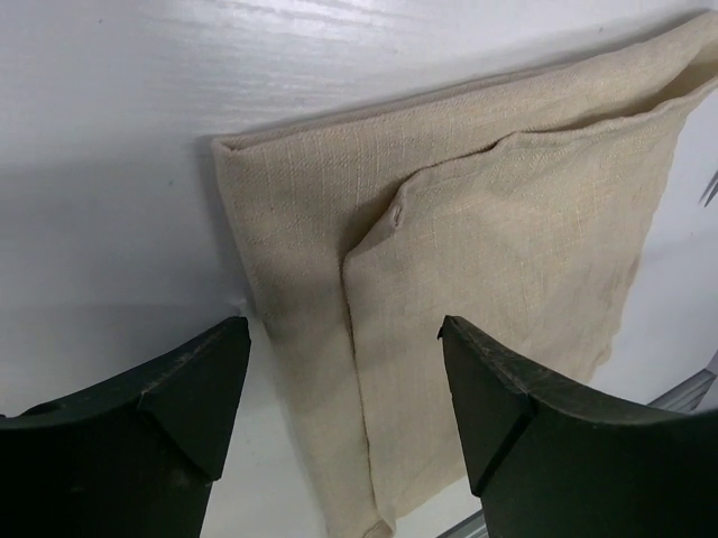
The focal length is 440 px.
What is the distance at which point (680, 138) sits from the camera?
251 millimetres

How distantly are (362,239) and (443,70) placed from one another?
6.2 cm

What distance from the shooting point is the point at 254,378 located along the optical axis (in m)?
0.165

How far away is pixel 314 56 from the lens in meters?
0.120

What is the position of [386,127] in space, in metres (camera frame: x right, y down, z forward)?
(0.007, -0.045, 0.134)

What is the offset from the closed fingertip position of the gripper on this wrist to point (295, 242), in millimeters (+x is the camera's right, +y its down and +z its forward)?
(-15, -27, -9)

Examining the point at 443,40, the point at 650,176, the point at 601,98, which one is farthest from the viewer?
the point at 650,176

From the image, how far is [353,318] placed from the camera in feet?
0.555

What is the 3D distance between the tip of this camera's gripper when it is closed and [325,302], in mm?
13

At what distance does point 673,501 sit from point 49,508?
78 mm

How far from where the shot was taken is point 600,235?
0.814ft

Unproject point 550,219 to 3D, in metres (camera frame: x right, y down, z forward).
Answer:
(0.090, -0.027, 0.210)

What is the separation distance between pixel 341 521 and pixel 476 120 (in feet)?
0.732

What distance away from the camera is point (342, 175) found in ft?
0.445

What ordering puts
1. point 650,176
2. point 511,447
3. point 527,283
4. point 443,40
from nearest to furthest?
point 511,447, point 443,40, point 527,283, point 650,176

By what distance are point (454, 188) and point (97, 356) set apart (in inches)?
5.12

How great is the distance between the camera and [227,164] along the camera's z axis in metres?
0.116

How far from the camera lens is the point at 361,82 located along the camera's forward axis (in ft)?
0.430

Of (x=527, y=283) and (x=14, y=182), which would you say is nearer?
(x=14, y=182)

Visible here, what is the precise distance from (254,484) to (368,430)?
57 millimetres

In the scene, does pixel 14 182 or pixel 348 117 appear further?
pixel 348 117

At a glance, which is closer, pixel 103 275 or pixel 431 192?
pixel 103 275

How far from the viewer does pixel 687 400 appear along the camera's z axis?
24.21 inches

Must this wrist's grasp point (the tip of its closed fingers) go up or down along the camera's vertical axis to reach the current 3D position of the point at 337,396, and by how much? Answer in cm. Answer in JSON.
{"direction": "down", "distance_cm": 3.6}

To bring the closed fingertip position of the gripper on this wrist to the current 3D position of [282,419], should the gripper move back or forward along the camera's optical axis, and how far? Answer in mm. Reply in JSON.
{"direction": "forward", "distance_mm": 35}

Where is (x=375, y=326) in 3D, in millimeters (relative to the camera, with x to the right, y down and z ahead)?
(5, 21, 179)

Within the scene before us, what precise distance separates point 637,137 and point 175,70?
206mm
